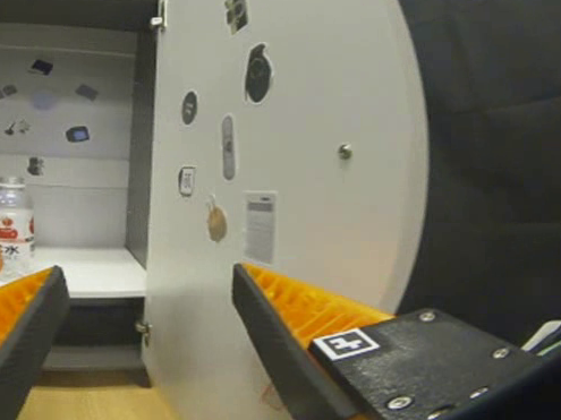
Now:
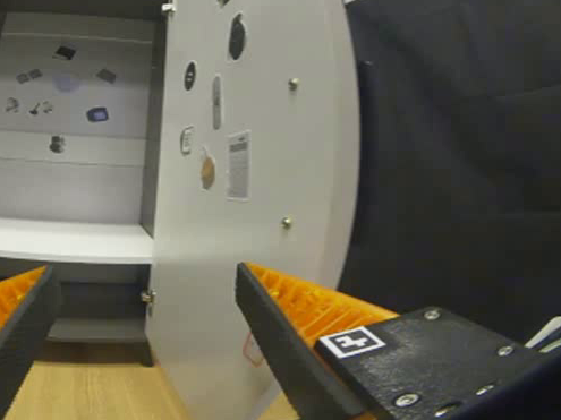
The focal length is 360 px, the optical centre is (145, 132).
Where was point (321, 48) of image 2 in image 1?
moved
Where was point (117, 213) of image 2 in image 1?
[102, 238]
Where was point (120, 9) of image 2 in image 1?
[101, 20]
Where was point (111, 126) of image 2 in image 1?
[93, 146]
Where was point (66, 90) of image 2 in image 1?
[43, 107]
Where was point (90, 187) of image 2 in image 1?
[72, 211]
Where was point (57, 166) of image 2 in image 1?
[36, 190]
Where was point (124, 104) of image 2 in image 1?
[106, 123]
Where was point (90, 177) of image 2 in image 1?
[72, 200]
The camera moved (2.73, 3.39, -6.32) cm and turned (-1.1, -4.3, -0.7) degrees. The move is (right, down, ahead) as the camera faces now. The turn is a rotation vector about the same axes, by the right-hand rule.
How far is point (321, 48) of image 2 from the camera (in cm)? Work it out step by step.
Same point in image 1: it moved, so can't triangulate
Depth: about 17.1 cm
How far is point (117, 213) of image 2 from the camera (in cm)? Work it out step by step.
Same point in image 1: (102, 238)
Lens distortion: too large to triangulate
Depth: about 81.1 cm
